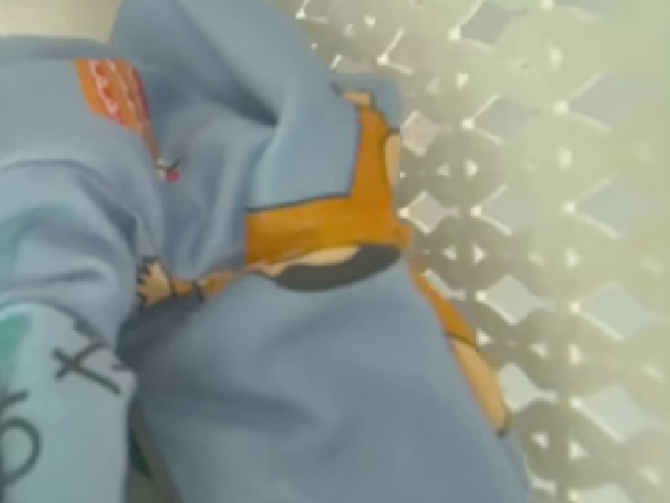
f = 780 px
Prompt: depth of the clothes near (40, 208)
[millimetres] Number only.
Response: 80

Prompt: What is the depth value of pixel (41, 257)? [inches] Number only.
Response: 3.0

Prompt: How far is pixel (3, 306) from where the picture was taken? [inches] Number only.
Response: 3.0

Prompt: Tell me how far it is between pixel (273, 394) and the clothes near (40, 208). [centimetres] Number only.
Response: 3.5

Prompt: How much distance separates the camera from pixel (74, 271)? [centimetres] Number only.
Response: 7.9

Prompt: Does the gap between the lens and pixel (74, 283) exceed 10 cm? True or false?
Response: False.

